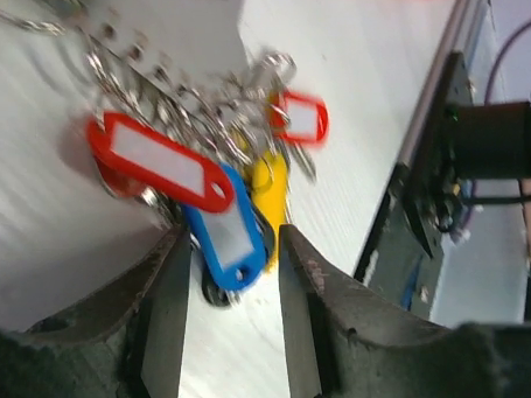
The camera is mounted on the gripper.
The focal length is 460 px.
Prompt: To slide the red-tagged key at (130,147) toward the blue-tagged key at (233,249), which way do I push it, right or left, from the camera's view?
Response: right

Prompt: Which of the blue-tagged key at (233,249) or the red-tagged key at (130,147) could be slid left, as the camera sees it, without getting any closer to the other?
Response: the red-tagged key

